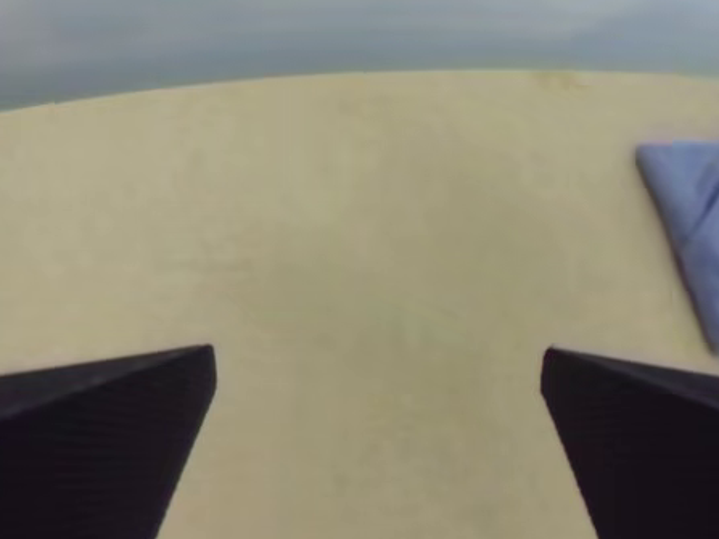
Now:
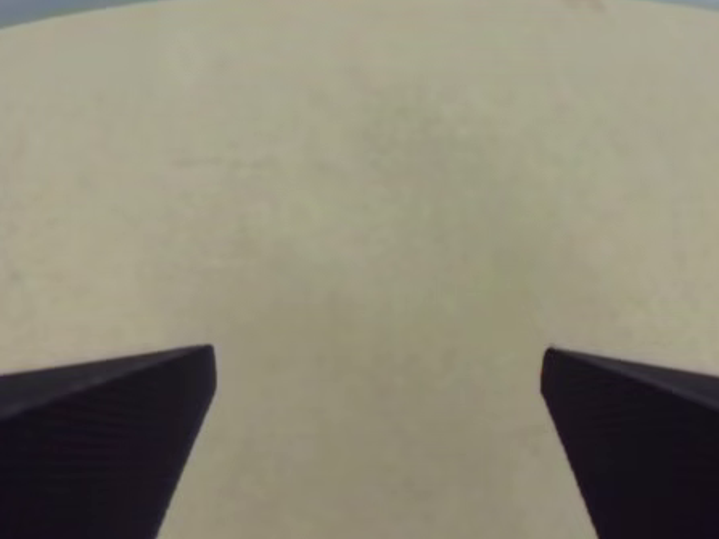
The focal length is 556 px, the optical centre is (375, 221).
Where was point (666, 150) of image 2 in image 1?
[629, 234]
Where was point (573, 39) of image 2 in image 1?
[542, 121]
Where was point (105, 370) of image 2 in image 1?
on the gripper
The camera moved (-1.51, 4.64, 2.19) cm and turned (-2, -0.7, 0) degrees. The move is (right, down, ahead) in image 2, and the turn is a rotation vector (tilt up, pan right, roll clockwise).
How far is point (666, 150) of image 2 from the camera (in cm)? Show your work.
Same point in image 1: (629, 234)
Lens distortion: too large to triangulate
Depth: about 35.3 cm
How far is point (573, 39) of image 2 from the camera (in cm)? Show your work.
Same point in image 1: (542, 121)
Lens distortion: too large to triangulate
Depth: about 38.7 cm
